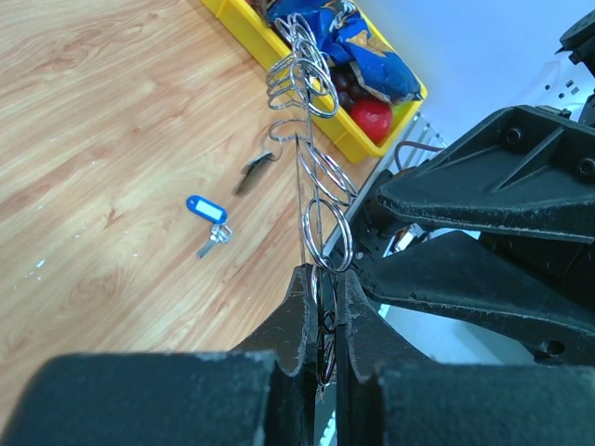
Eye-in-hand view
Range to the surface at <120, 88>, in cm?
~47.9 centimetres
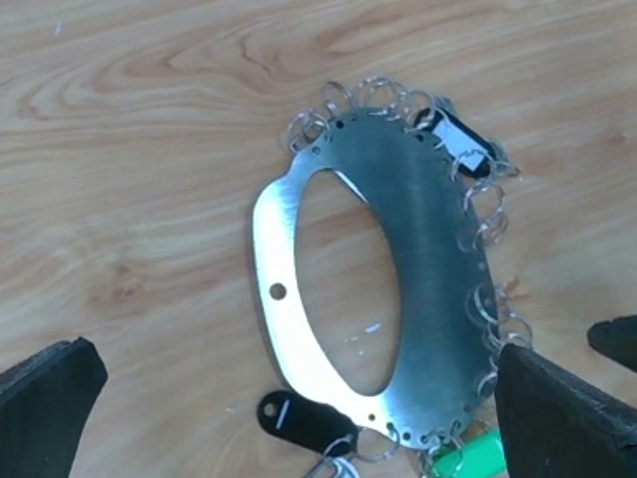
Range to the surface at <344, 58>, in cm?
~38.6 centimetres
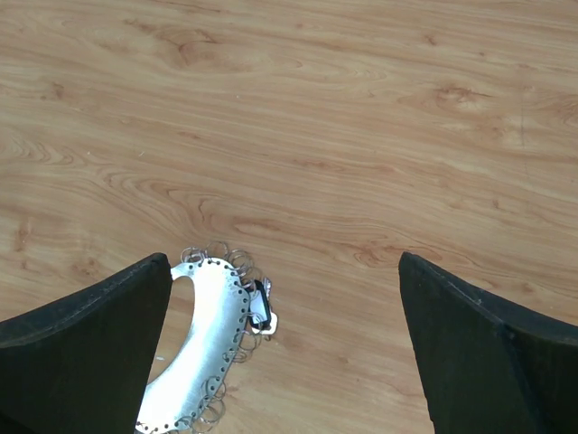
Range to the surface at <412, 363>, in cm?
~35.2 centimetres
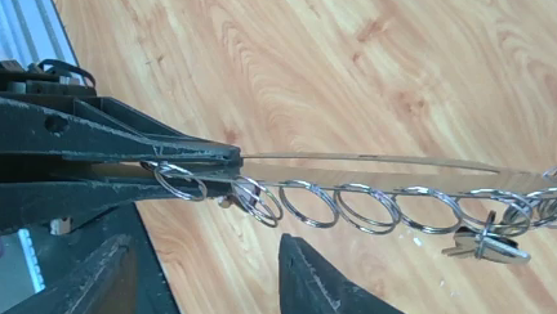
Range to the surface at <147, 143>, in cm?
~22.4 centimetres
